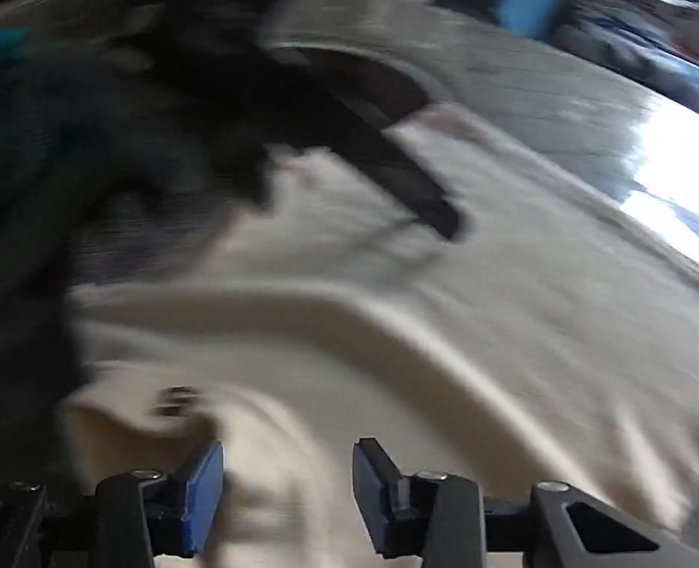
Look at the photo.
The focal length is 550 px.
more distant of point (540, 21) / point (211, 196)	point (540, 21)
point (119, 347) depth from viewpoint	23.2 cm
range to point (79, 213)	18.3 cm
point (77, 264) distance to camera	19.5 cm
